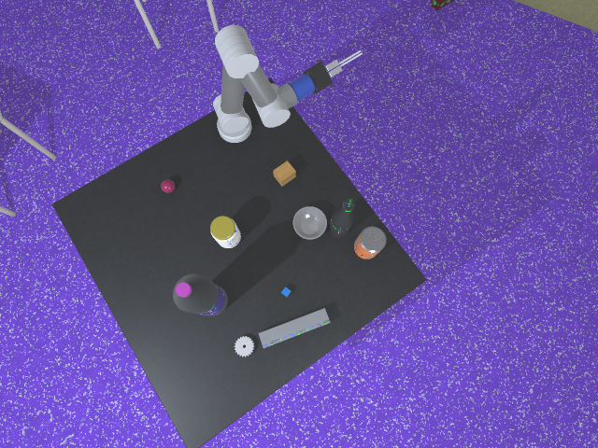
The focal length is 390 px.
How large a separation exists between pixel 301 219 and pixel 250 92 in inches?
15.44

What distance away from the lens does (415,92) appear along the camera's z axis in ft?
7.804

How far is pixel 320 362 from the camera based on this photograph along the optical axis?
6.411 feet

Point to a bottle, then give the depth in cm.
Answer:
(199, 296), 86.2 cm

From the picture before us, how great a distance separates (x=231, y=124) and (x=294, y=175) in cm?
24.3

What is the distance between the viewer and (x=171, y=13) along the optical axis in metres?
2.510

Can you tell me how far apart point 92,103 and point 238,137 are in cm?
158.9

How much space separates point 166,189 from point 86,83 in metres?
1.669

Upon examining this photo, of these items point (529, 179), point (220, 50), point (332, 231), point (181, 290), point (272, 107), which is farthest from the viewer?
point (529, 179)

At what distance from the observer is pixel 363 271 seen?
1.148 metres

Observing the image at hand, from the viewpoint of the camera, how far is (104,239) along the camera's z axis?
1162mm

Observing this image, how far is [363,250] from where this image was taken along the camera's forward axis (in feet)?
3.517

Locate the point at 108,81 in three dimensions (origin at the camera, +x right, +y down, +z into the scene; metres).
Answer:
(-1.163, -0.872, 2.368)

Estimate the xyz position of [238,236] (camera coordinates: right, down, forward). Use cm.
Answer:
(-17.5, 3.7, 112.7)

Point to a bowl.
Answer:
(309, 222)

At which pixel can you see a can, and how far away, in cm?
[370, 243], 105.8 cm

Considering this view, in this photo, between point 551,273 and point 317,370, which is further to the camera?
point 551,273

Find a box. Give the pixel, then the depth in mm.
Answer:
(293, 328), 1068 mm

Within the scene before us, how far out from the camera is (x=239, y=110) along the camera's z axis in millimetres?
1133

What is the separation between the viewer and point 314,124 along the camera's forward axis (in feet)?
7.581

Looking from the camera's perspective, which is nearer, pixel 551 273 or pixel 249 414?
pixel 249 414
